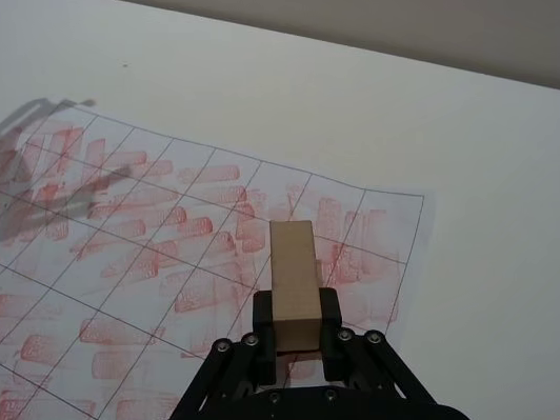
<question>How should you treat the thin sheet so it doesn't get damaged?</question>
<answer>Press on it gently and avoid dragging anything across it, so it doesn't crease or tear.</answer>
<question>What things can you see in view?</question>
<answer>Gripper, tan block, marked grid paper, white surface</answer>
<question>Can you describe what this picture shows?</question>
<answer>A black gripper holds a tan rectangular block above a sheet of gridded paper covered in red smudged marks, on a white surface.</answer>
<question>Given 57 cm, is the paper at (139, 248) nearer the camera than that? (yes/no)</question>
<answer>yes</answer>
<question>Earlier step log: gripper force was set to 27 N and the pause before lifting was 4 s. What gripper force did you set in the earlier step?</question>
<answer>The gripper force was set to 27 N.</answer>
